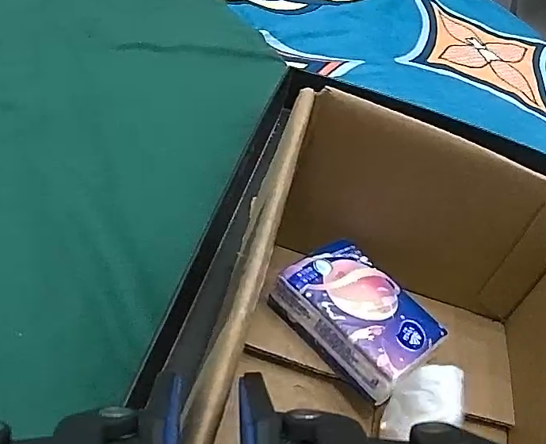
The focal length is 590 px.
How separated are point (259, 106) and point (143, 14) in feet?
0.514

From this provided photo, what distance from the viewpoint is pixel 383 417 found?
0.242m

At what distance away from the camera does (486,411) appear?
261mm

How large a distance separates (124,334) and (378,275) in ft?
0.405

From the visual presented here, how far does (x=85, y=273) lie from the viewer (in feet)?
0.950

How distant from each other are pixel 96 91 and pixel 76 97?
0.055ft

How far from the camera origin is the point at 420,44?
1.845 ft

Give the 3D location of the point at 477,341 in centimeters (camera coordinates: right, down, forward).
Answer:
(10.9, 6.1, 29.4)

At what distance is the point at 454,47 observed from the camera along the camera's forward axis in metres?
0.575

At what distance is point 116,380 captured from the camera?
0.251m

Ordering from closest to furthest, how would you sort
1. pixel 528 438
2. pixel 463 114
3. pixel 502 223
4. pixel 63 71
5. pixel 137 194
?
pixel 528 438 < pixel 502 223 < pixel 137 194 < pixel 63 71 < pixel 463 114

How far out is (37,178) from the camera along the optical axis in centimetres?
33.0

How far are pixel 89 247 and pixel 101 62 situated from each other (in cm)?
19.1

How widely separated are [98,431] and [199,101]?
0.348m

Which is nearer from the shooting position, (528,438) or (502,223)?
(528,438)

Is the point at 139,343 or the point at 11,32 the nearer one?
the point at 139,343

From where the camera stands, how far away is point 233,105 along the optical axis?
421mm

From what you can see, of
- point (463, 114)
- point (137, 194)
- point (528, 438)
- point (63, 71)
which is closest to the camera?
point (528, 438)

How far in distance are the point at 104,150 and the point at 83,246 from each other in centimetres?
8.2

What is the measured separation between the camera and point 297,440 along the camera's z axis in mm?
100

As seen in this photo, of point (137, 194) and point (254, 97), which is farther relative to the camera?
point (254, 97)

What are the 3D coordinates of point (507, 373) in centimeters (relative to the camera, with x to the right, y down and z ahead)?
(12.3, 7.7, 28.2)

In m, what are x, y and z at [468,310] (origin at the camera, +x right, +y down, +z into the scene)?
(0.108, 0.047, 0.307)
